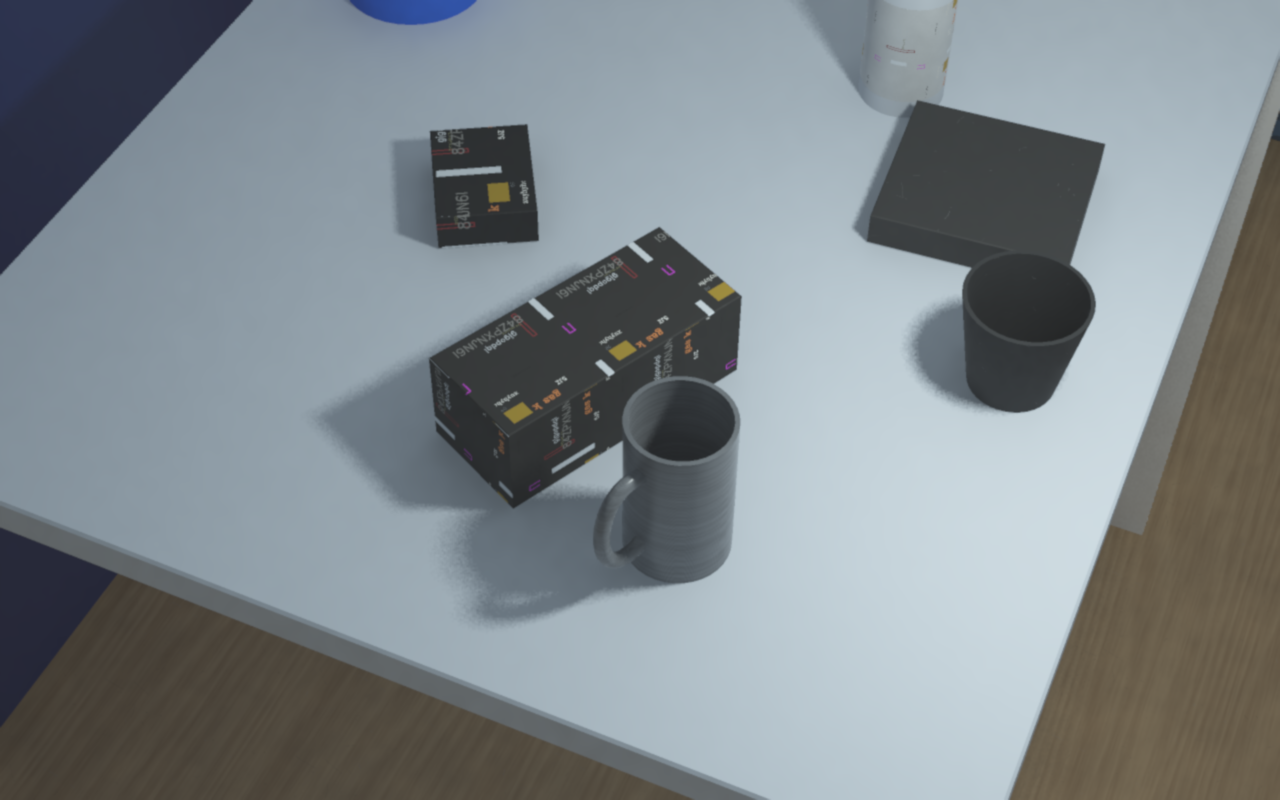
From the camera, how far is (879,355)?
1.342m

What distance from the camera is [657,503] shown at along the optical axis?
1.163m

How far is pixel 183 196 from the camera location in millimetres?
1437

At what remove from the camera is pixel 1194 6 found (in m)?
1.591

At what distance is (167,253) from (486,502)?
318 mm

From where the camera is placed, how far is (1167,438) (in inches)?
79.98

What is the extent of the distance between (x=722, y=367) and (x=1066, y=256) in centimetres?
25.2

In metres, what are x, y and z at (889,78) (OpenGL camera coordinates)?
(0.182, 0.235, -1.476)

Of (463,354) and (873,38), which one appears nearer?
(463,354)

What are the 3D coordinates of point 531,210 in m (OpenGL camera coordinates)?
(-0.075, 0.130, -1.387)

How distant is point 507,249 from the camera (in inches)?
55.29

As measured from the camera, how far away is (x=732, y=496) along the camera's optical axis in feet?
3.893

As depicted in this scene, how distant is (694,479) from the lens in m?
1.143

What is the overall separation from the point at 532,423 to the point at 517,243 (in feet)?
0.773

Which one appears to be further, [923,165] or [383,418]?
[923,165]

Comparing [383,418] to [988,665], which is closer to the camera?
[988,665]

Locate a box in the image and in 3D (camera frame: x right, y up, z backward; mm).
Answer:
(983, 188), at (240, 148, -1411)

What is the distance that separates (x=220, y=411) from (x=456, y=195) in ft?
0.744
